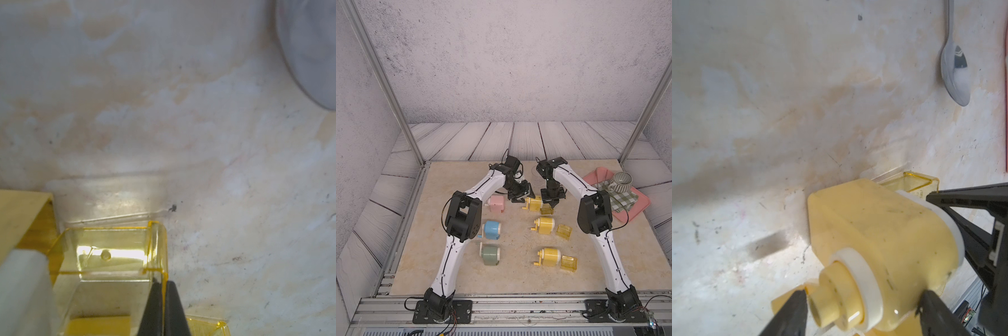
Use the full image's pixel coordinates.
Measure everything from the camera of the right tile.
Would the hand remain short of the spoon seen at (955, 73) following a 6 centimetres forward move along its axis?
Yes
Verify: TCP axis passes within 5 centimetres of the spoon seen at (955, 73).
No
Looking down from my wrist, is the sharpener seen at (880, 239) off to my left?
No
